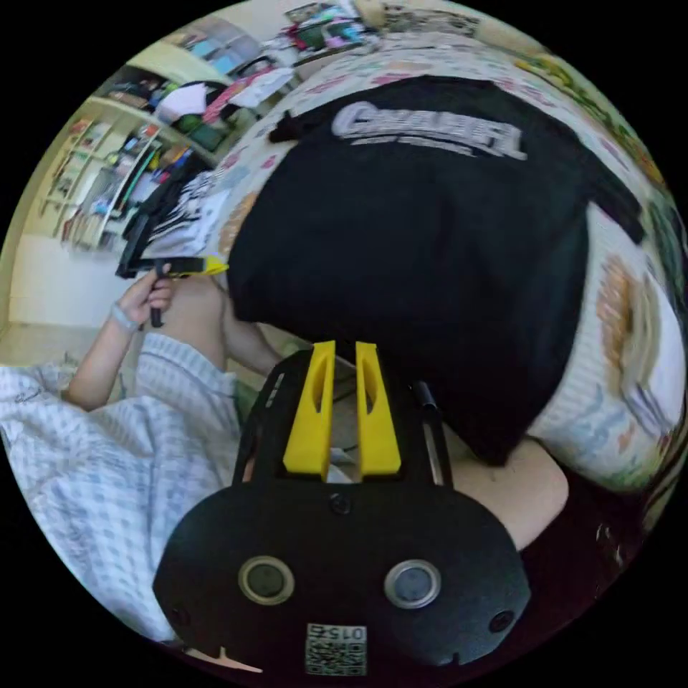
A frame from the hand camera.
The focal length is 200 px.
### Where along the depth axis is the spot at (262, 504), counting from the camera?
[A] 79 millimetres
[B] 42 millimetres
B

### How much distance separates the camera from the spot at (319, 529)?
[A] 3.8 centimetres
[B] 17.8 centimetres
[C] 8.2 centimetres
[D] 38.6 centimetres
A

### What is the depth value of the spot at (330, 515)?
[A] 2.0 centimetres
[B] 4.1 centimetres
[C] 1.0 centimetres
B

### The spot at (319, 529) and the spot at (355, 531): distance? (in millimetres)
9 millimetres

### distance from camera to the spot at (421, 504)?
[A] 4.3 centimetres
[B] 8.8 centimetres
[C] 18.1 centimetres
A

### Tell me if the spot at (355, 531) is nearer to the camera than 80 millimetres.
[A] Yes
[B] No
A

